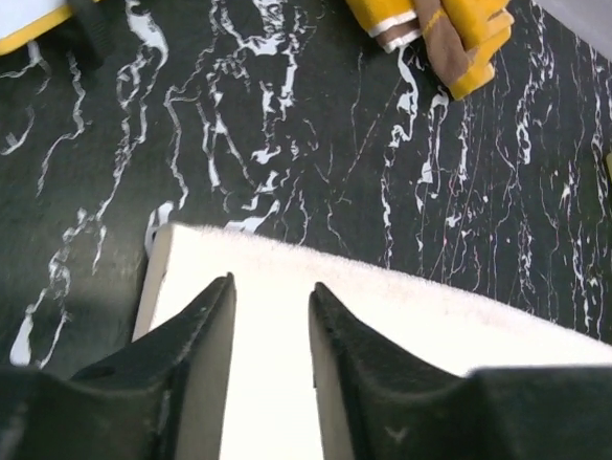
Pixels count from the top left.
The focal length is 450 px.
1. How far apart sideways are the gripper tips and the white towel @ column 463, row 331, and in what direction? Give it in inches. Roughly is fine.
right: 6 inches
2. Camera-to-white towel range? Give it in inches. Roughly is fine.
about 15 inches
